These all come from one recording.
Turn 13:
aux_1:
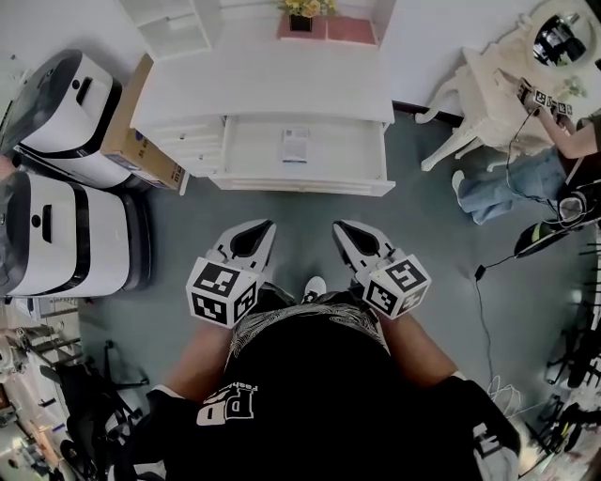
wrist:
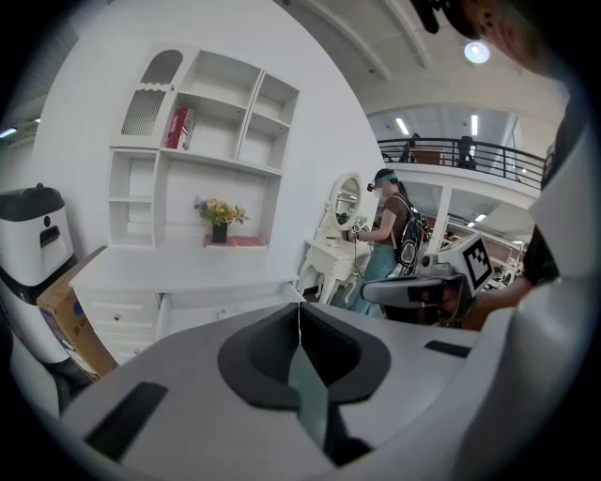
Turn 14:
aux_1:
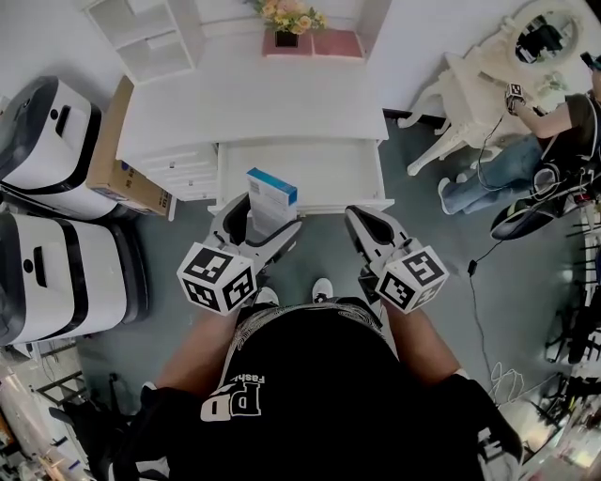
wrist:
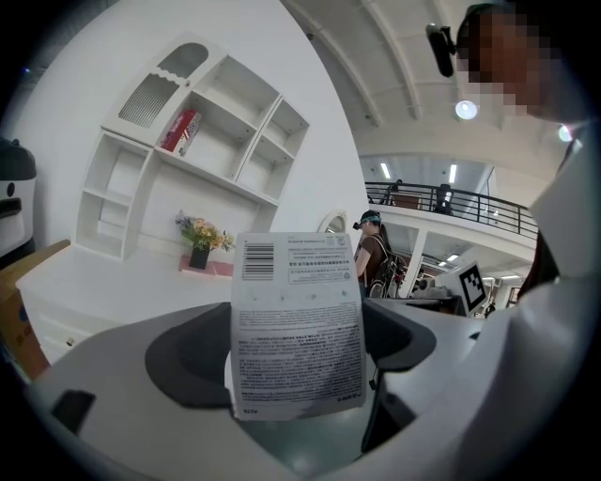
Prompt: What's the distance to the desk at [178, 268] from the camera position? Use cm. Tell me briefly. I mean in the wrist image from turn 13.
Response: Close to 49 centimetres.

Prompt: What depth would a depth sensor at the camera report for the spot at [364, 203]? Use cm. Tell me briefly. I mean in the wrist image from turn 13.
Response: Close to 177 centimetres.

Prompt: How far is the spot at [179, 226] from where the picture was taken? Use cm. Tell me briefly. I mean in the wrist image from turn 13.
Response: Approximately 78 centimetres.

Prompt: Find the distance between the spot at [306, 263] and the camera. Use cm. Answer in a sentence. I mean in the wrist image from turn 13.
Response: I'd estimate 144 centimetres.

